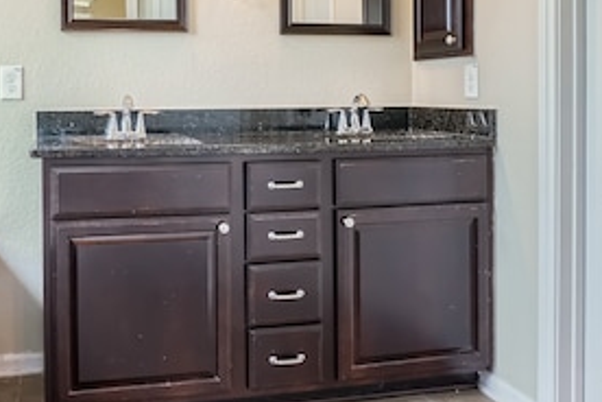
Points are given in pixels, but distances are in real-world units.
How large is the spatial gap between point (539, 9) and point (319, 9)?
0.92 meters

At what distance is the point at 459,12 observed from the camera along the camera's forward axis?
2.48 meters

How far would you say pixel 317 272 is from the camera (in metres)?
2.28

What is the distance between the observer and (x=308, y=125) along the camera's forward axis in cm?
281

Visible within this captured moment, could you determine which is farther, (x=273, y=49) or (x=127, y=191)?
(x=273, y=49)

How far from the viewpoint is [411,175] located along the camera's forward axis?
7.66 ft

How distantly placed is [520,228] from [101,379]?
1347mm

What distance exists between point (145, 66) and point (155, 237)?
78cm

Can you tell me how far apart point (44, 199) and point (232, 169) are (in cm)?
56

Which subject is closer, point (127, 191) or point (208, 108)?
point (127, 191)

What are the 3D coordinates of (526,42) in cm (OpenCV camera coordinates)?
(68, -49, 218)

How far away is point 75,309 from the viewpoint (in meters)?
2.05

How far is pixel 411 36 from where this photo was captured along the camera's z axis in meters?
2.87

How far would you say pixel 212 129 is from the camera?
106 inches

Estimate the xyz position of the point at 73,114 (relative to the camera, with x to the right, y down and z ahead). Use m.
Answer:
(-0.83, -0.31, 2.49)

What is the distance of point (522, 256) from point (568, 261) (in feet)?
0.56

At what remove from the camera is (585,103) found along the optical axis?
210 cm

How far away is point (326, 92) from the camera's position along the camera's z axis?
282 cm

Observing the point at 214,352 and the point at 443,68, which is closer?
the point at 214,352

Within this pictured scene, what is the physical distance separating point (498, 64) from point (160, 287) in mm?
1282

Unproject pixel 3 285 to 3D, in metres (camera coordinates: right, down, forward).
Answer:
(-1.08, 0.30, 2.54)
